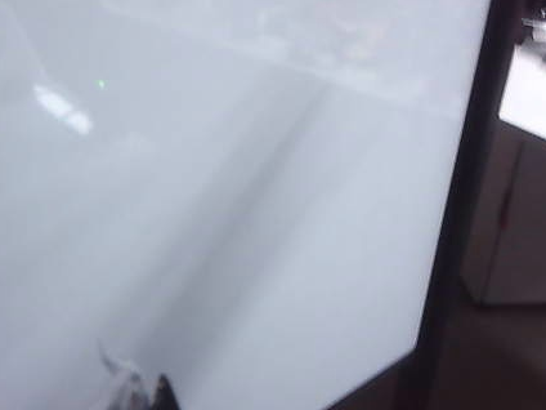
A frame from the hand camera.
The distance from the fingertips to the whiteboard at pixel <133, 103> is 28 cm.
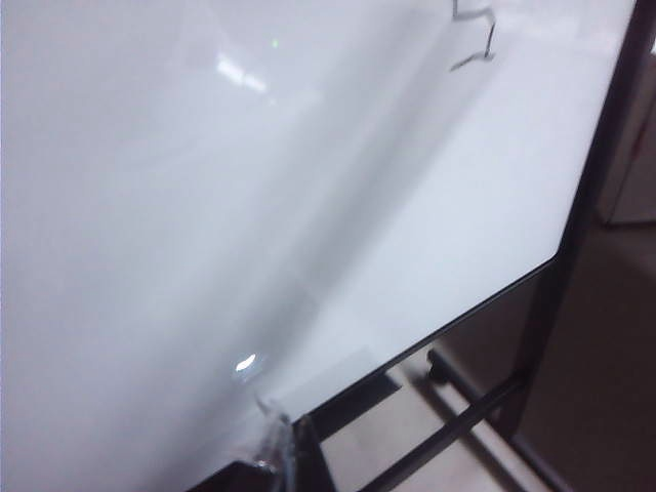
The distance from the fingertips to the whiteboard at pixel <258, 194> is 26 cm.
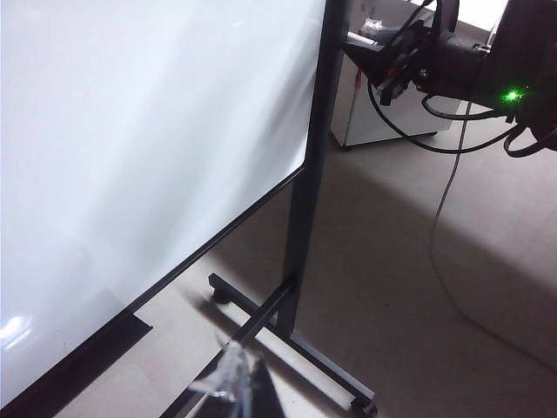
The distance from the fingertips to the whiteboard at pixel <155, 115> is 27 cm.
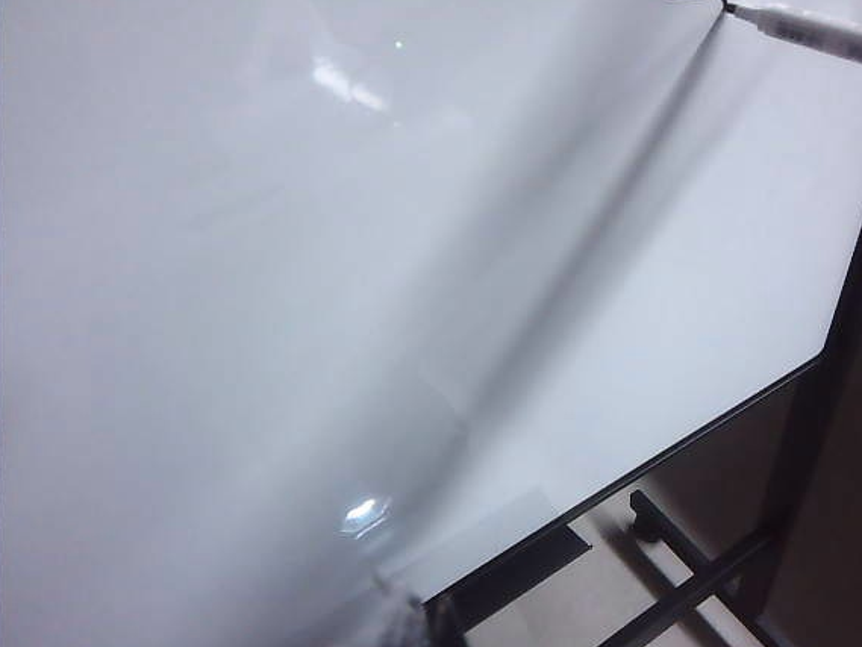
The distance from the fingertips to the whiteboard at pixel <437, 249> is 27 cm.
